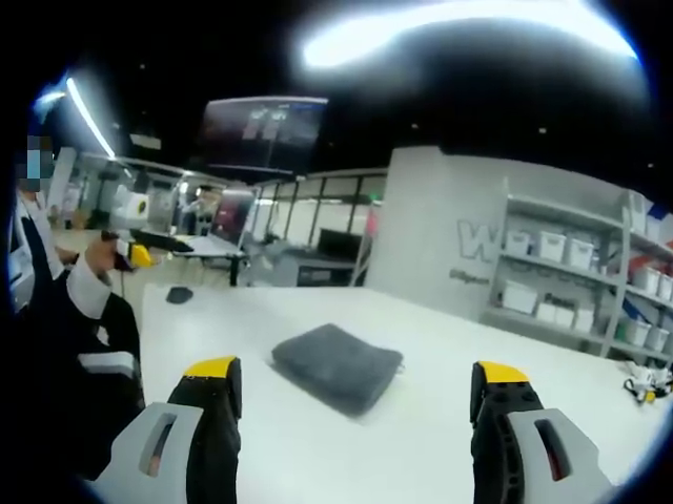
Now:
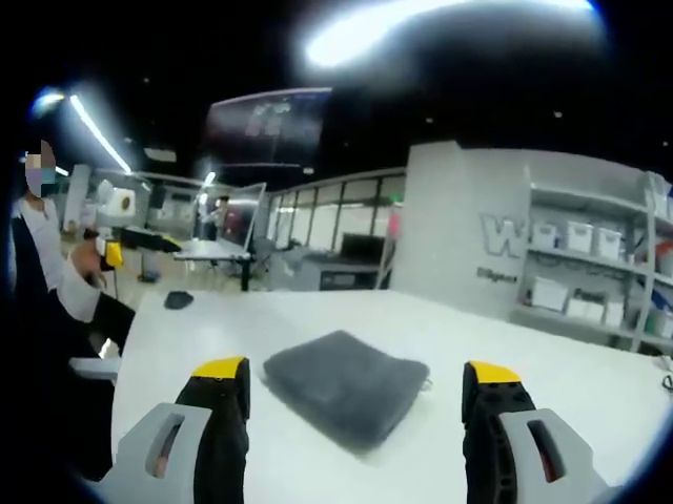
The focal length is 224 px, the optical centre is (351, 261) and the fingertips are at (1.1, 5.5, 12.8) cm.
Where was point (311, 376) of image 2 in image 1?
[312, 360]
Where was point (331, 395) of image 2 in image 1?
[329, 375]
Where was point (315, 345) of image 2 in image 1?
[311, 336]
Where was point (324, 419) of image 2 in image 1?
[325, 392]
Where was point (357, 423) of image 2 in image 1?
[350, 396]
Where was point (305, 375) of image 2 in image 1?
[307, 359]
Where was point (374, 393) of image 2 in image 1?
[362, 373]
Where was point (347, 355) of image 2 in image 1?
[338, 344]
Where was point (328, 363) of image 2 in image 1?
[324, 350]
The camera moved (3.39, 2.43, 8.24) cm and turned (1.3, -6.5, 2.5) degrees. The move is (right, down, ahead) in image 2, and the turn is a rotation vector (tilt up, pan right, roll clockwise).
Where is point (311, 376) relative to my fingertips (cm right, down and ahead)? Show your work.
Match in image 1: (312, 360)
Lens distortion: significant, but it mostly cancels in the depth
Without the rotation = (312, 360) rotated by (-1.3, 6.5, -2.5) degrees = (342, 366)
Shift in x = 342 − 311 = 31 px
Pixels from centre = 342 − 351 = -9 px
Depth = (focal length × move right − pixels from centre × move ahead) / shift = (224 × 3.39 − (-9) × 8.24) / 31 = (759.36 − (-74.16)) / 31 = 833.52 / 31 = 26.9 cm
Right of the camera ≈ -5.3 cm
Down from the camera ≈ 15.4 cm
Offset = (right, down, depth) − fingertips = (-5.3, 15.4, 26.9) − (1.1, 5.5, 12.8) = (-6.4, 9.9, 14.1) cm
Between the fingers? no
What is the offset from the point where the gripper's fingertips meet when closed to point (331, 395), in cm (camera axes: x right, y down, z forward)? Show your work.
Match in image 1: (329, 375)
Lens distortion: significant, but it mostly cancels in the depth
Without the rotation = (329, 375) rotated by (-1.3, 6.5, -2.5) degrees = (360, 381)
Shift in x = 360 − 331 = 29 px
Pixels from centre = 360 − 351 = 9 px
Depth = (focal length × move right − pixels from centre × move ahead) / shift = (224 × 3.39 − 9 × 8.24) / 29 = (759.36 − 74.16) / 29 = 685.2 / 29 = 23.6 cm
Right of the camera ≈ -2.4 cm
Down from the camera ≈ 16.3 cm
Offset = (right, down, depth) − fingertips = (-2.4, 16.3, 23.6) − (1.1, 5.5, 12.8) = (-3.5, 10.8, 10.8) cm
Between the fingers? no
